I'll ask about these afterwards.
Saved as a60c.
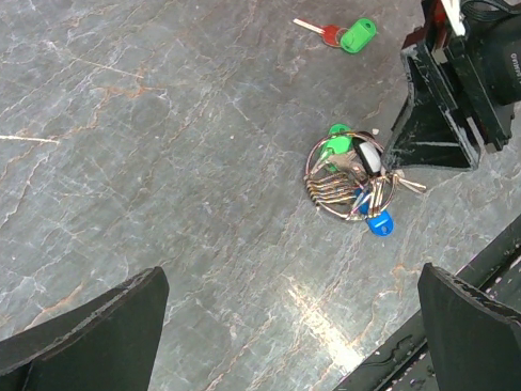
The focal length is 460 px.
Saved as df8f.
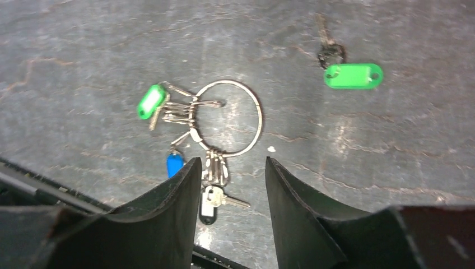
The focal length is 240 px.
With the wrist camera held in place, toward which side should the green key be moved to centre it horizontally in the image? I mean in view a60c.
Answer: left
